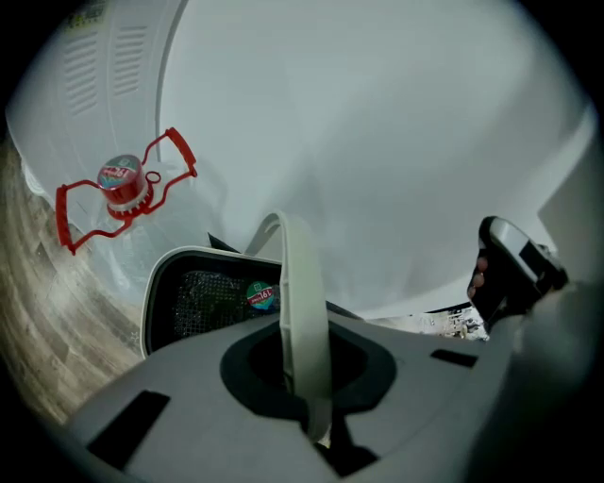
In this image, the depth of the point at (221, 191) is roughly 311 mm.
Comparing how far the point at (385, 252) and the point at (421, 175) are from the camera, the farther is the point at (385, 252).
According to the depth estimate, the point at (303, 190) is 261 mm from the camera.
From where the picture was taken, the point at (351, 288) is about 519 mm away.
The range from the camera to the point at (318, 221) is 311 mm.
